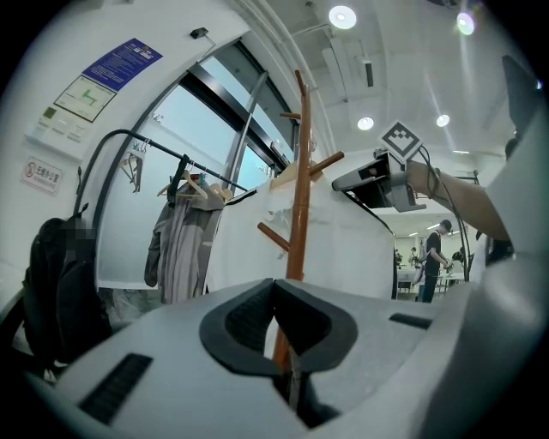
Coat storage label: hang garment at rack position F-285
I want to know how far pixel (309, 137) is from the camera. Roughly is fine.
12 inches or so.
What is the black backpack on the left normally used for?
Carrying belongings
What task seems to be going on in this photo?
Someone seems to be using hand-held grippers to work at a wooden stand with pegs.
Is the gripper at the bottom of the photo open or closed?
The gripper looks closed, or very nearly so, with its finger tips meeting.
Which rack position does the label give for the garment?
The label gives rack position F-285.
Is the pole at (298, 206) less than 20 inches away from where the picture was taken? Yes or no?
Yes.
